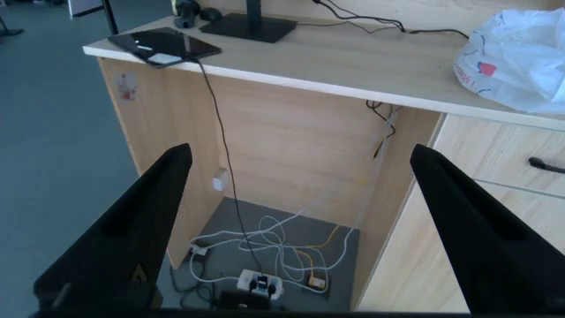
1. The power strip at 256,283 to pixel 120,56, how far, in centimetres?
About 91.6 cm.
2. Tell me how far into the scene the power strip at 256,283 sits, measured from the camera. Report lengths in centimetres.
About 115.5 cm.
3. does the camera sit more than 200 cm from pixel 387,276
Nope.
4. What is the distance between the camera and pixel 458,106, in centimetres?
About 49.4 cm.
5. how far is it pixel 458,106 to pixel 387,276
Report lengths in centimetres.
About 53.7 cm.
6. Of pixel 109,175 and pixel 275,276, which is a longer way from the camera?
Pixel 109,175.
